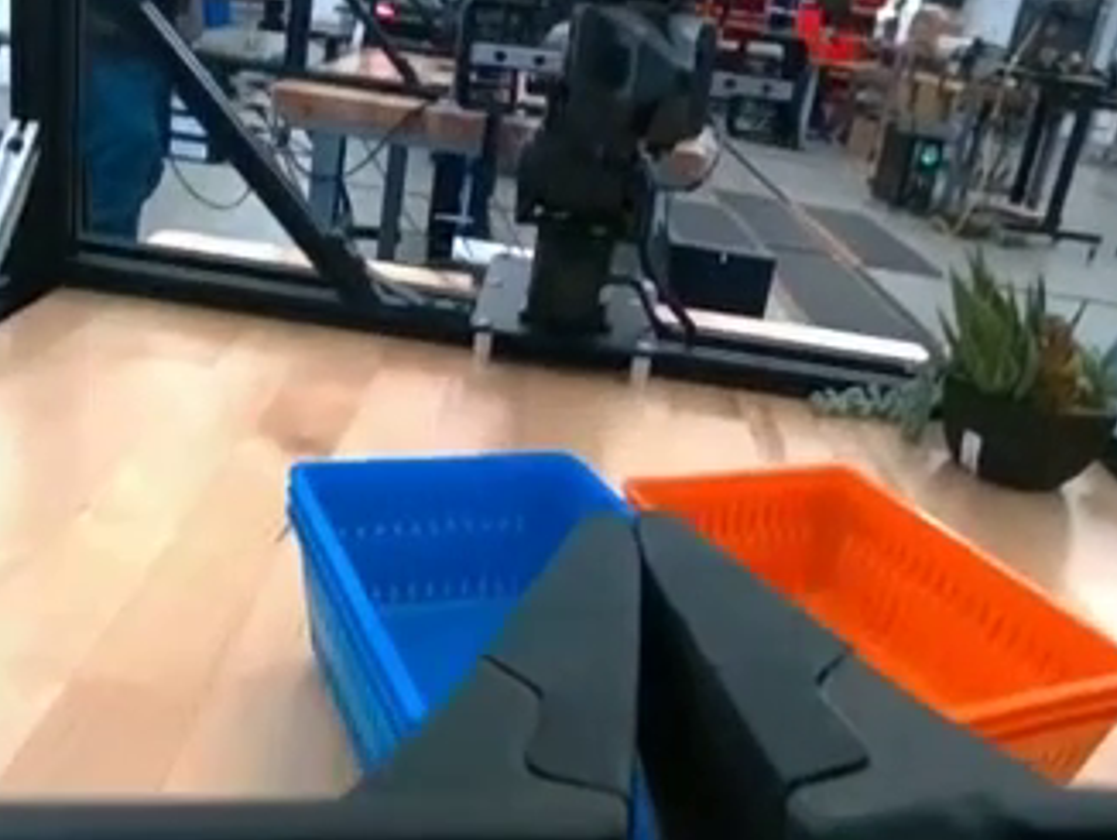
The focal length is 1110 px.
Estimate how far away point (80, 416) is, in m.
0.572
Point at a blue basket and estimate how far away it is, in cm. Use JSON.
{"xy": [430, 533], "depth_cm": 42.1}
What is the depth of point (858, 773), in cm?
6.0
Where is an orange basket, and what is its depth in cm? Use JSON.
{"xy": [961, 632], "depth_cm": 40.2}
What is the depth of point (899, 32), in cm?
510.5
